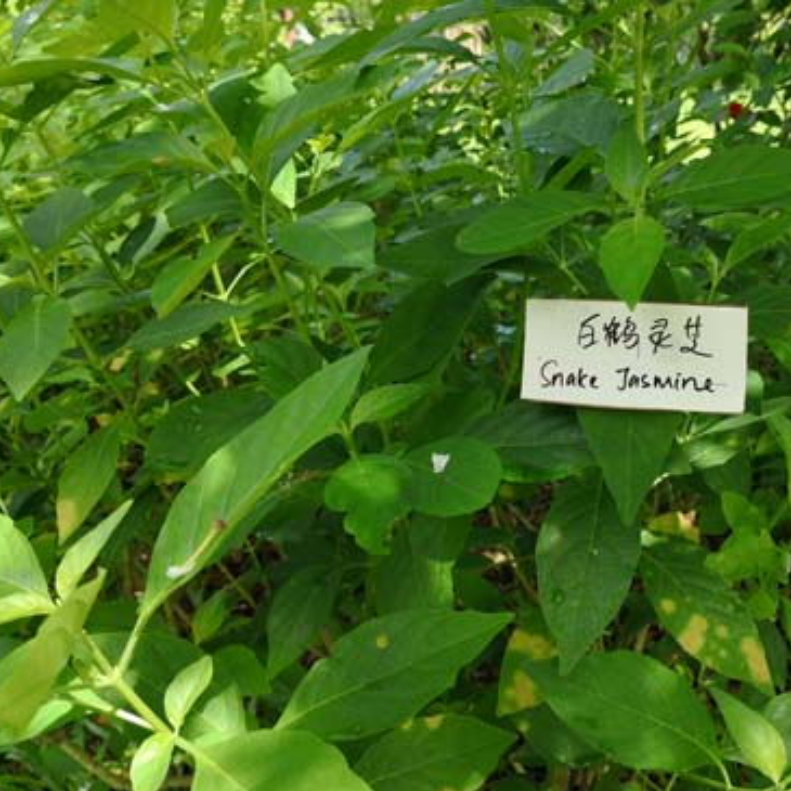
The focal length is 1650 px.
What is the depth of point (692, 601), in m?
0.702
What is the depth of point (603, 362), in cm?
67.4
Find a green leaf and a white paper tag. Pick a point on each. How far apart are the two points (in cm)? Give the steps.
Green leaf: at (245, 475), depth ≈ 53.7 cm
White paper tag: at (636, 356), depth ≈ 67.2 cm
Difference in the image plane ≈ 14.3 cm
Depth difference = 67.2 − 53.7 = 13.5 cm
Straight-line distance = √(difference in the image plane² + depth difference²) = √(14.3² + 13.5²) = 19.7 cm
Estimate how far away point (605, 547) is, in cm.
67.7
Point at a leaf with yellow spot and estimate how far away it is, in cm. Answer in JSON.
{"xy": [703, 614], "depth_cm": 69.7}
